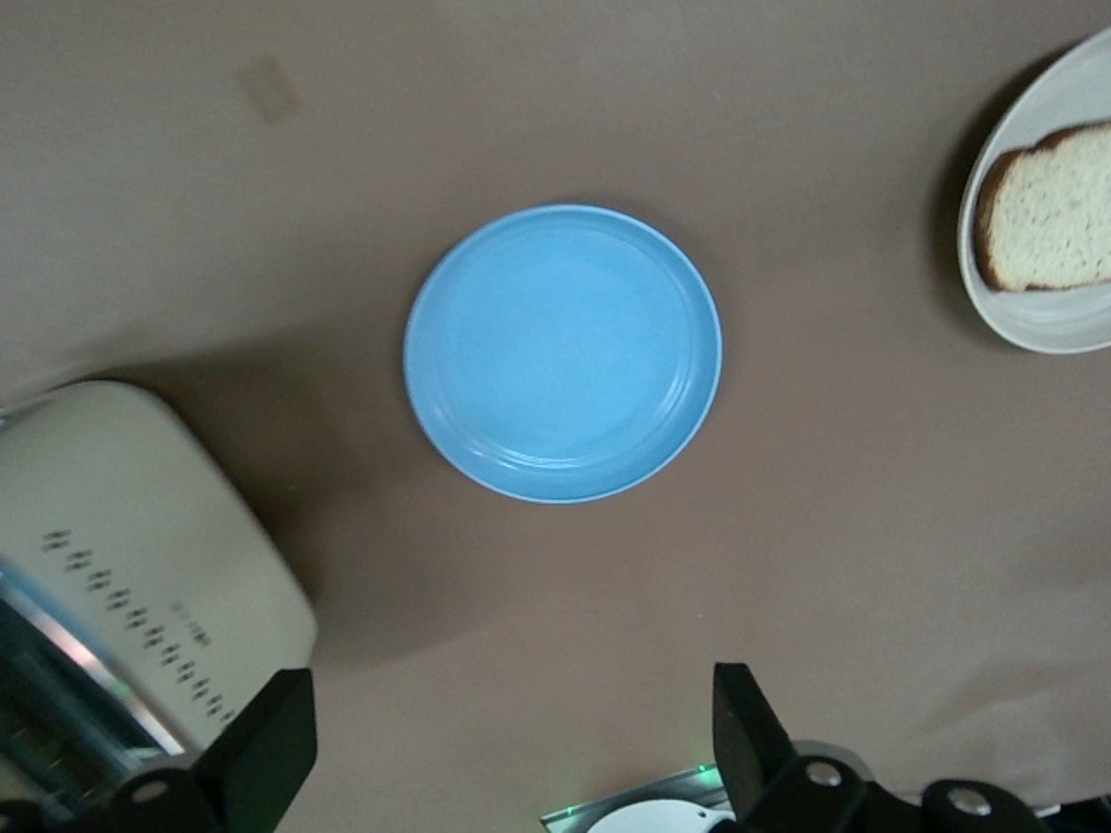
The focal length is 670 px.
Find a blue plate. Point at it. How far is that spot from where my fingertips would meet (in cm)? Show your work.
Where the fingertips would meet: at (518, 677), depth ≈ 16.4 cm
Blue plate: at (565, 353), depth ≈ 43.7 cm
Forward = object depth - fingertip depth = 43.7 - 16.4 = 27.3 cm
Right of the fingertips ≈ 1.3 cm
Down from the fingertips ≈ -10.8 cm
Total distance = √(forward² + right² + down²) = √(27.3² + 1.3² + (-10.8)²) = 29.4 cm
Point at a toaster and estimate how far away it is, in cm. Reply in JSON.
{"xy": [122, 575], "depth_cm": 33.1}
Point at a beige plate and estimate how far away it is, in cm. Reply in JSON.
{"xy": [1025, 320], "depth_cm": 45.0}
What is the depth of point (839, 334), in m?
0.46
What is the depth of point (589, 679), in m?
0.57
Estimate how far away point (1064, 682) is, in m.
0.63
